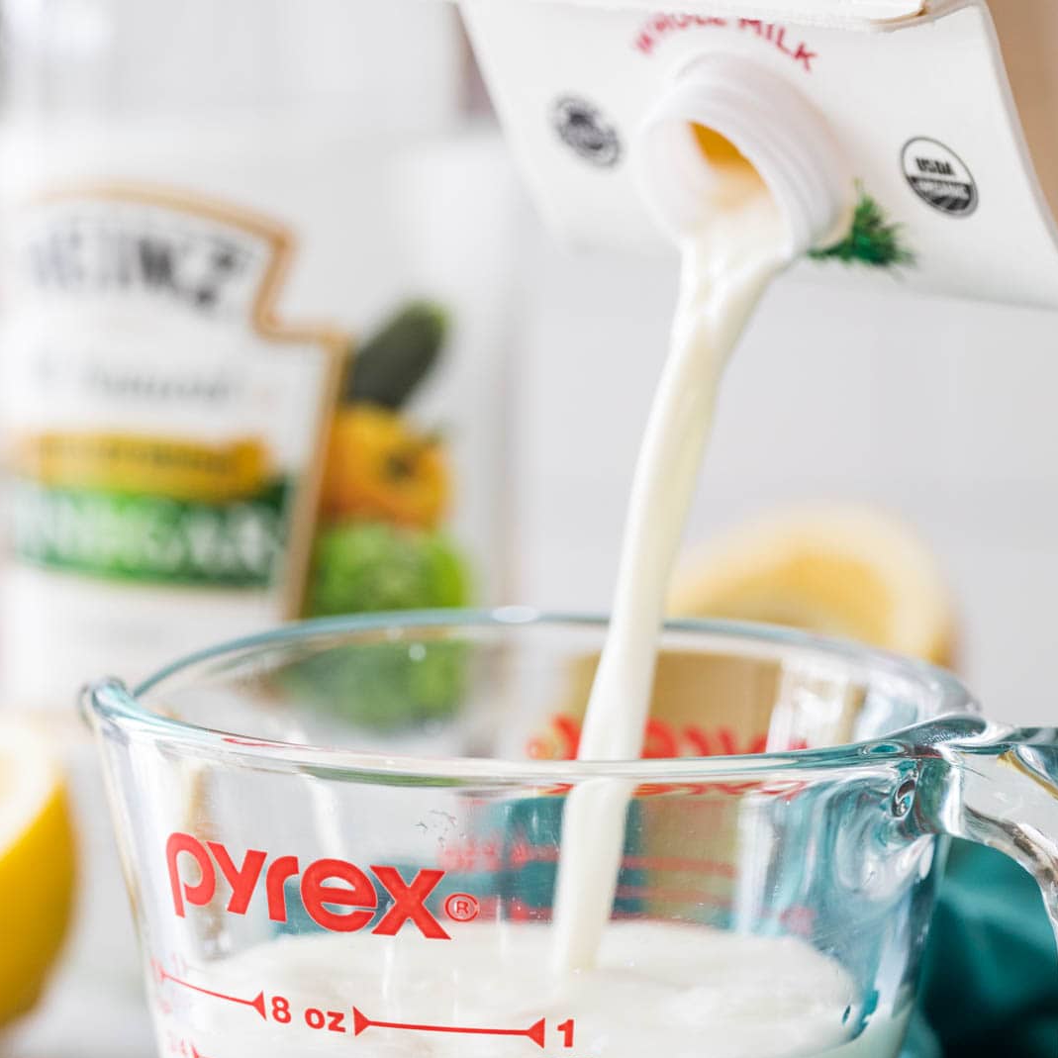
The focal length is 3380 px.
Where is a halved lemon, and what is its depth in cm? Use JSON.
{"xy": [826, 579], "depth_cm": 59.6}
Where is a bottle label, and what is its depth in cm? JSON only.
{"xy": [155, 394], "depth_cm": 56.8}
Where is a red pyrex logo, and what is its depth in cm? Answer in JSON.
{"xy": [317, 888], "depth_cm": 38.7}
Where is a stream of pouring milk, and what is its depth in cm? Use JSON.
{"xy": [655, 549], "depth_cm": 42.6}
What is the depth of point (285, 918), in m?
0.397
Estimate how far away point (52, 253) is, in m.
0.569
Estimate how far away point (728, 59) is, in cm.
39.7
